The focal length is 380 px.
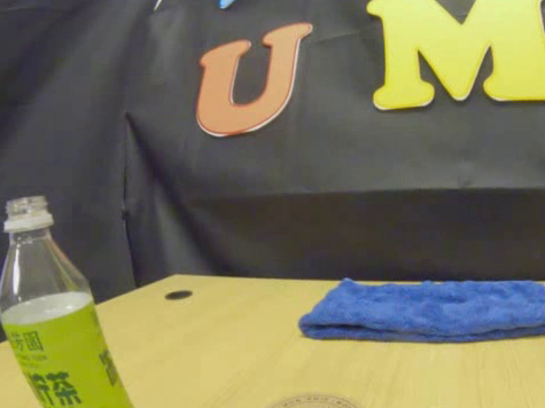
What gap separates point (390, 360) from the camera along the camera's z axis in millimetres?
326

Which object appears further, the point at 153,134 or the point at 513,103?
the point at 153,134

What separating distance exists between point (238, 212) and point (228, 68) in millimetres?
405

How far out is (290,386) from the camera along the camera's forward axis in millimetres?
302

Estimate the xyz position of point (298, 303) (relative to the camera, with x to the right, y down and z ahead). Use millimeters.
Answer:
(38, 175, 562)

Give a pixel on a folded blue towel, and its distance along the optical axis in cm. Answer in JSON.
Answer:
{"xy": [440, 310], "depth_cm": 40.1}

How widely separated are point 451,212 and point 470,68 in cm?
29.3

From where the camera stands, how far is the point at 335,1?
27.92 inches

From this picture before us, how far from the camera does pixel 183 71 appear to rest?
0.957 m

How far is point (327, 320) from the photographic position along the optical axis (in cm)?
42.7

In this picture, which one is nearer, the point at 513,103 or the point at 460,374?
the point at 460,374

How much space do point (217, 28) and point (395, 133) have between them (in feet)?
2.133

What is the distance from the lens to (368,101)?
638 mm

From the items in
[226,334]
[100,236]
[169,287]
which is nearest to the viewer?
[226,334]

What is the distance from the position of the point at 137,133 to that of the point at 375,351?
0.905 metres

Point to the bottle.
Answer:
(69,352)

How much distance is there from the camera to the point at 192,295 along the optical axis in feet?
2.270

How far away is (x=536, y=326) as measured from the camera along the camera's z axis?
0.307 metres

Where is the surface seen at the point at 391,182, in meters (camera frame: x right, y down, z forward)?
(0.199, -0.043, 0.601)
